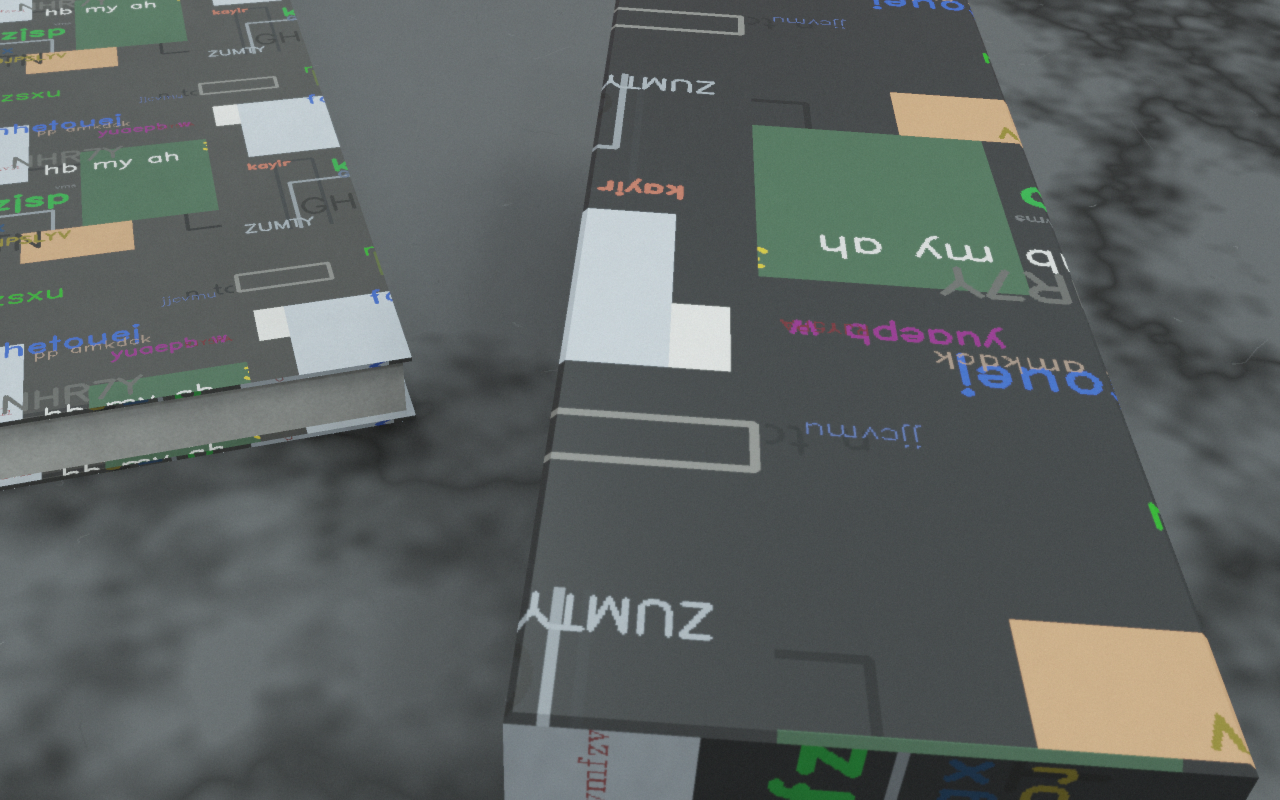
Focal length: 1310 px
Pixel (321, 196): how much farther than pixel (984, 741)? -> 17.7 cm.
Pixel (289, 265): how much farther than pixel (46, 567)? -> 4.8 cm.
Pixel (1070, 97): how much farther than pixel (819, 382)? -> 23.3 cm.
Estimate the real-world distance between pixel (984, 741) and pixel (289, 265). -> 19.6 cm.
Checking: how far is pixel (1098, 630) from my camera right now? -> 13.2 cm.
